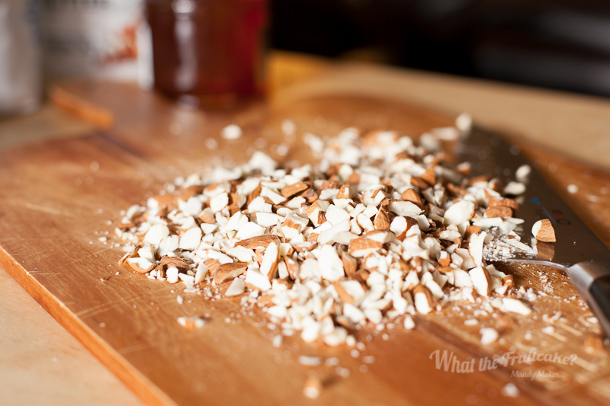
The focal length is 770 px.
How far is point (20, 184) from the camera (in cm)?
36.7
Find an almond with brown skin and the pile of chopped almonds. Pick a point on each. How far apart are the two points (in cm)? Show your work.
Almond with brown skin: at (258, 241), depth ≈ 29.4 cm
Pile of chopped almonds: at (335, 235), depth ≈ 28.9 cm
Difference in the image plane ≈ 2.9 cm
Depth difference = 29.4 - 28.9 = 0.5 cm
Total distance = sqrt(difference in the image plane^2 + depth difference^2) = sqrt(2.9^2 + 0.5^2) = 2.9 cm
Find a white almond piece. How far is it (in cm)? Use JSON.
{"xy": [330, 263], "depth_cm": 27.9}
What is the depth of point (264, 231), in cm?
30.5
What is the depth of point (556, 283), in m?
0.293
